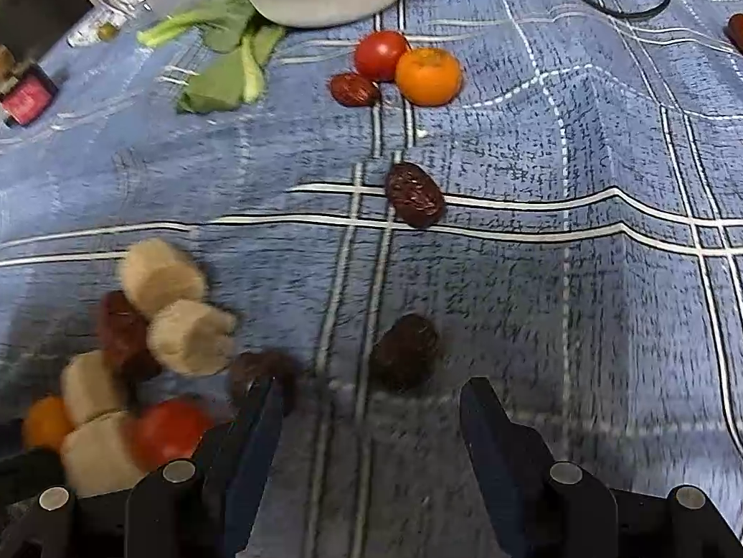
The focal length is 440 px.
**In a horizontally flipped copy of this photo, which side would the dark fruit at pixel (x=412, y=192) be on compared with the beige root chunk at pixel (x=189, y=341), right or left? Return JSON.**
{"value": "left"}

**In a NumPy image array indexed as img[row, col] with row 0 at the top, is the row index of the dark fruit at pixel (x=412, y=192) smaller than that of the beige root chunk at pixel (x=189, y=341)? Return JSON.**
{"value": "yes"}

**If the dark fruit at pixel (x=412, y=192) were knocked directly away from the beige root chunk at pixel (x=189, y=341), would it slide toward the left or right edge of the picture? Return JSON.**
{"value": "right"}

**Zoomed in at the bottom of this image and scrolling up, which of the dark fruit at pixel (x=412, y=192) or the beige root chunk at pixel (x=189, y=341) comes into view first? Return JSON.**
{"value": "the beige root chunk"}

